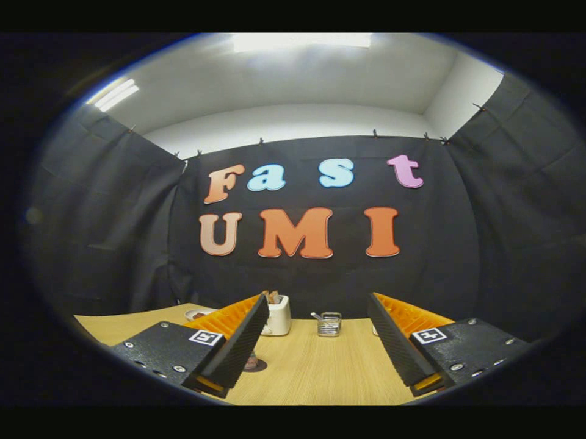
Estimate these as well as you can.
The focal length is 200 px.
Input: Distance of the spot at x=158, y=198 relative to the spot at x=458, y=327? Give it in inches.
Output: 52.9 inches
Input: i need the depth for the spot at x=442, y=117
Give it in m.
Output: 1.489 meters
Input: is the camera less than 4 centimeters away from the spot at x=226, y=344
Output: no
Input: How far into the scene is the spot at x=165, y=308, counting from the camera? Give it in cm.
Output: 82.3 centimeters
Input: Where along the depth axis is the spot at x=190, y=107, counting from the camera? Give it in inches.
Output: 69.1 inches
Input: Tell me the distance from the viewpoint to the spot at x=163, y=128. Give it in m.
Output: 1.946 meters
